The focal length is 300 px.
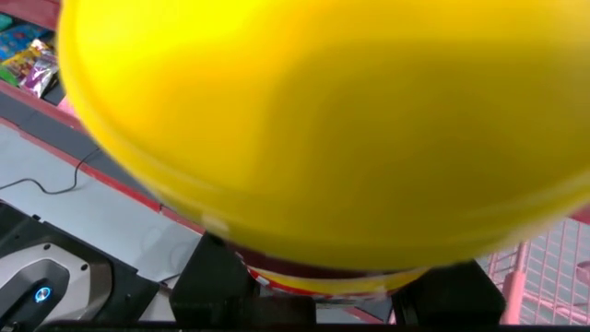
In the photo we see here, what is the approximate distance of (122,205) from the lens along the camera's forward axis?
4.118 ft

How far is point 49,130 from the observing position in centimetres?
133.0

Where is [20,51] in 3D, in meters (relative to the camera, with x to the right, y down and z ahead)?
(-0.868, -0.365, 0.978)

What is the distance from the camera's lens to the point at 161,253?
1.153m

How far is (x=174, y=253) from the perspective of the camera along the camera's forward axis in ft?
3.764

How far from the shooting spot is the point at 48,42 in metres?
0.988

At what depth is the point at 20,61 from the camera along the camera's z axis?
95.8cm

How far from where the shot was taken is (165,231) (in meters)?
1.186

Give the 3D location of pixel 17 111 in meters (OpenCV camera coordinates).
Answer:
(-1.261, -0.248, 1.404)

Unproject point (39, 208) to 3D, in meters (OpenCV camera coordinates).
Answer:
(-1.075, 0.188, 1.293)

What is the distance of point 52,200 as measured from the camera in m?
1.308

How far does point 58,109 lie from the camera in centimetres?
86.4
